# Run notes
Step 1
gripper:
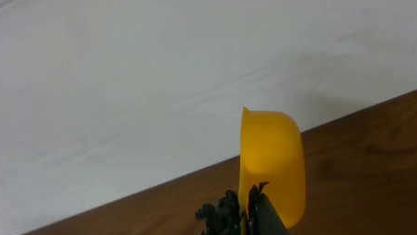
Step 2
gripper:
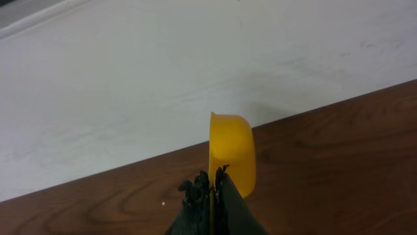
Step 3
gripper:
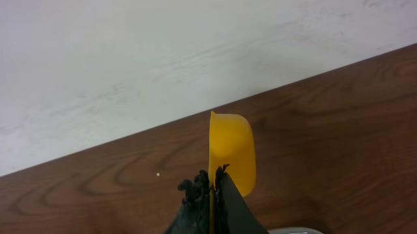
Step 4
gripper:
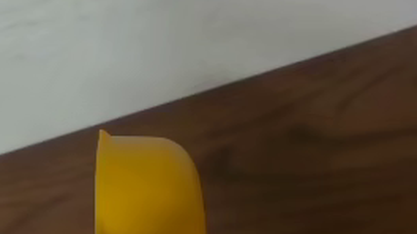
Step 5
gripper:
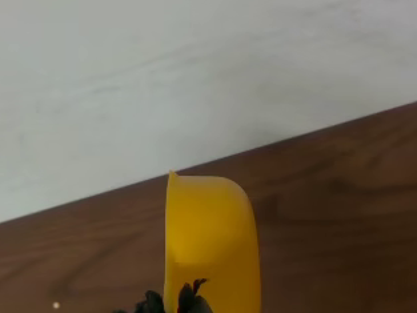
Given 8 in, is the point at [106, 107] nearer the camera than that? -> no
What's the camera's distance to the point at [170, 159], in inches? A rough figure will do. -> roughly 19 in
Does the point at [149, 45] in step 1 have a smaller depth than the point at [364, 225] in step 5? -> yes
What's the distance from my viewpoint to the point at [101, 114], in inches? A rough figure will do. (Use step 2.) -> roughly 16 in
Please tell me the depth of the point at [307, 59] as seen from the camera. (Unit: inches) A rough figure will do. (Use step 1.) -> roughly 16 in
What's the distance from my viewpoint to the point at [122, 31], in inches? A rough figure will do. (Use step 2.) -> roughly 12 in
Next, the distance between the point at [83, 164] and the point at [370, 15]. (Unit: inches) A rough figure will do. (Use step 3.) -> roughly 27 in
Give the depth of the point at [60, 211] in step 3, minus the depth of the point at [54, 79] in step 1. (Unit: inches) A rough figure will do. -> 3 in
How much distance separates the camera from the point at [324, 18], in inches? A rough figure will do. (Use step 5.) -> roughly 16 in
